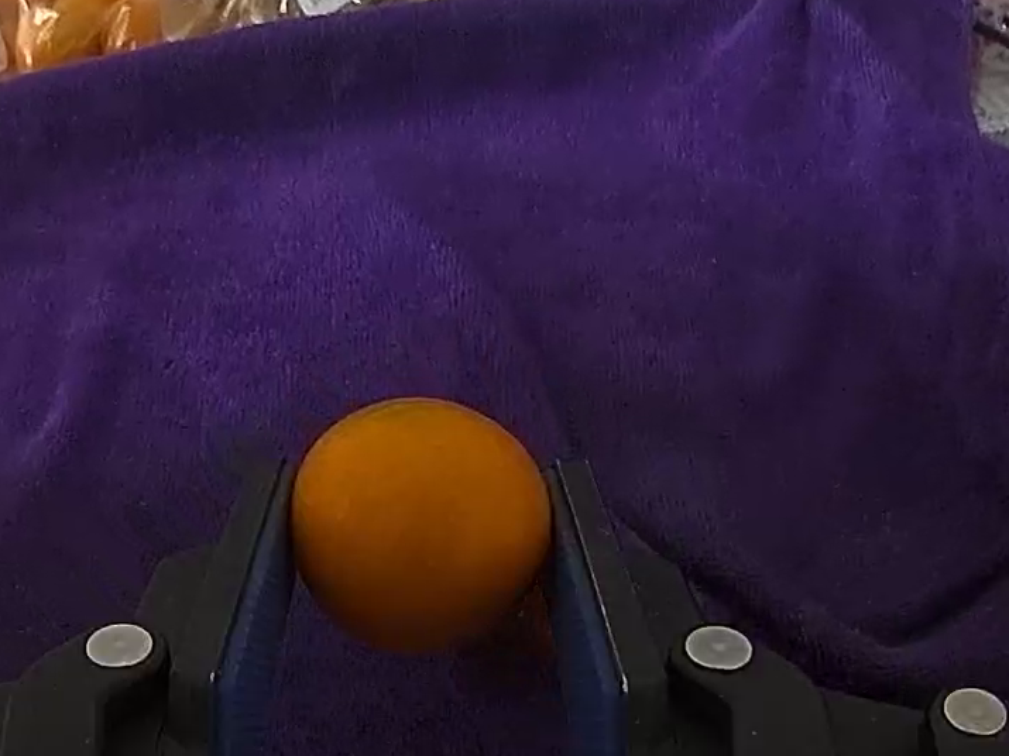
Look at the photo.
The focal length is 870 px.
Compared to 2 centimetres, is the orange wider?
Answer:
Yes
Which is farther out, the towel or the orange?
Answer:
towel
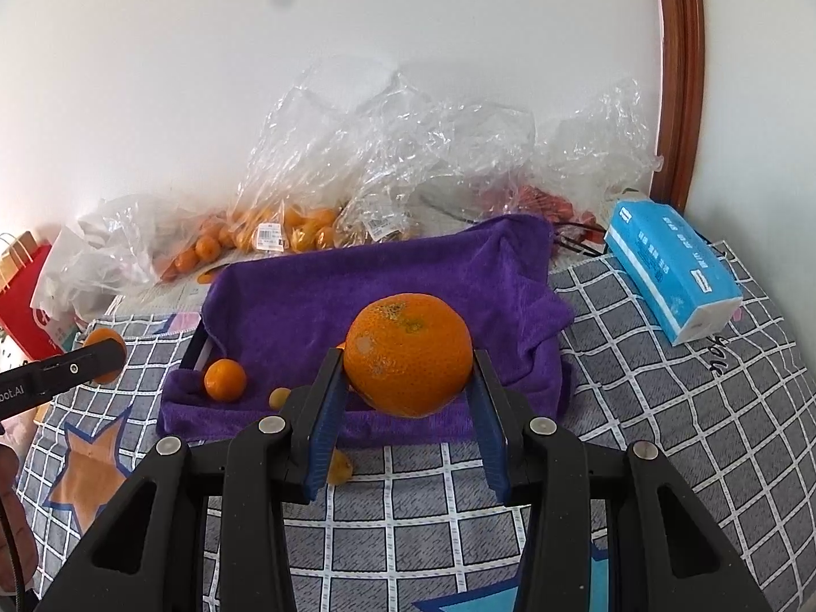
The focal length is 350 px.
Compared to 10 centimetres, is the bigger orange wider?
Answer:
No
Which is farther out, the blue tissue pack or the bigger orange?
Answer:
blue tissue pack
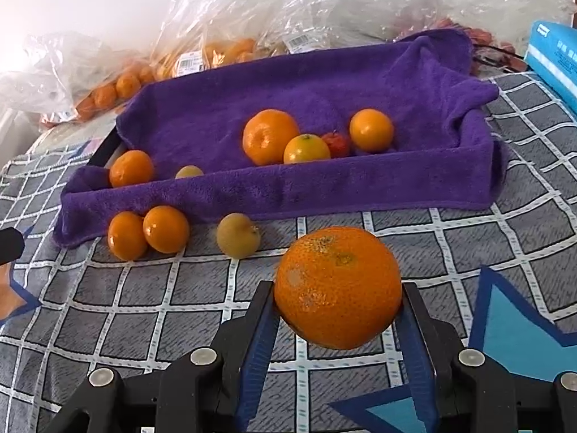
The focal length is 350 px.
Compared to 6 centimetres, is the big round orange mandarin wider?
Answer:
No
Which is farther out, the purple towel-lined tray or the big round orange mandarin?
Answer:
purple towel-lined tray
